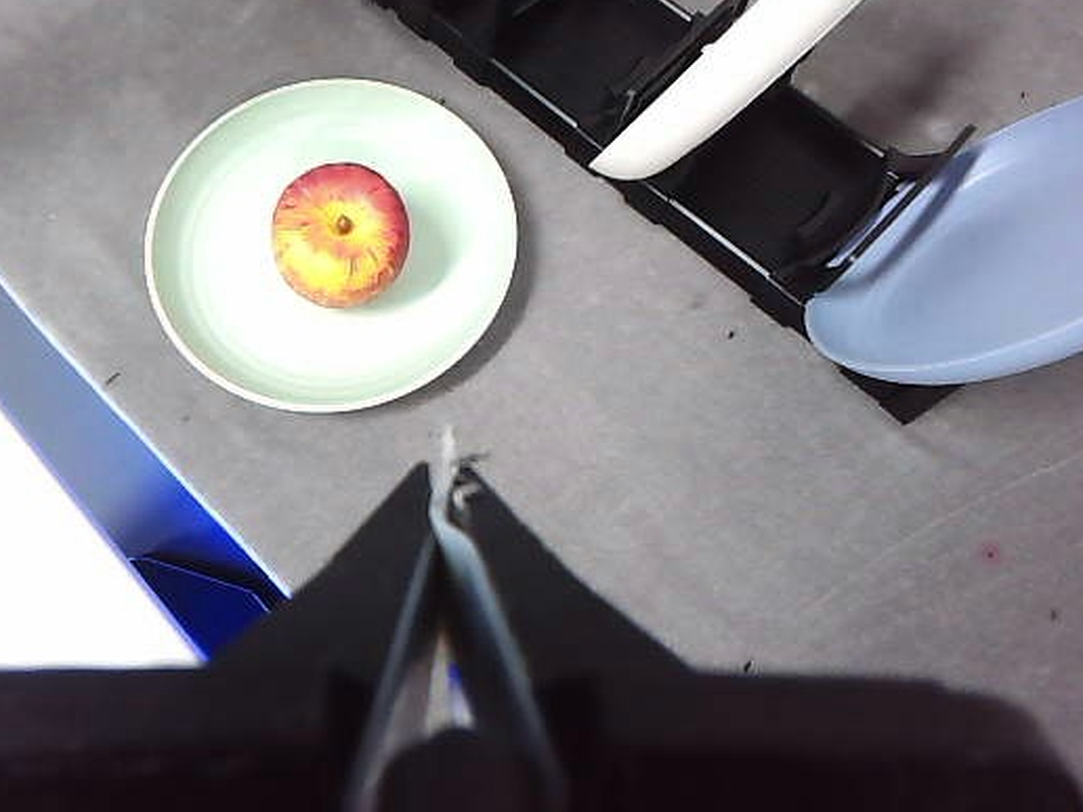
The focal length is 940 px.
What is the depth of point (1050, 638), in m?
0.44
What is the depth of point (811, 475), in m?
0.48
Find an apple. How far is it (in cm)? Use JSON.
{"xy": [341, 223], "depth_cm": 46.7}
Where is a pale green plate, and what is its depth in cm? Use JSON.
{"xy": [286, 351], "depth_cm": 50.2}
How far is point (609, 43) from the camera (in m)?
0.57
